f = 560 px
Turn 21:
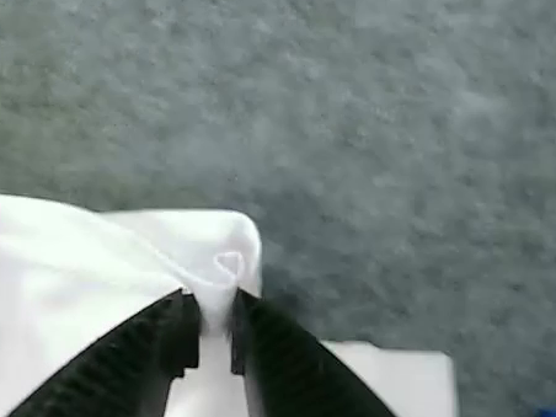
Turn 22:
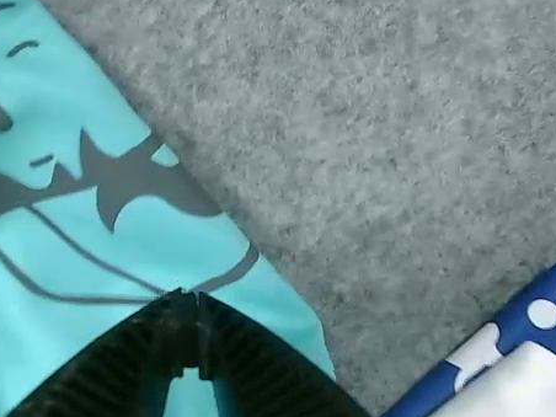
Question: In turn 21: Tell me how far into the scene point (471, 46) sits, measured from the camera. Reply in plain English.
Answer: Close to 17.3 centimeters.

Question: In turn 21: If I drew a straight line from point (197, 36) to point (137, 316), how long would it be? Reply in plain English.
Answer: Roughly 8.8 centimeters.

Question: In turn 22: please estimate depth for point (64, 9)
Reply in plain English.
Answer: Maybe 17.2 centimeters.

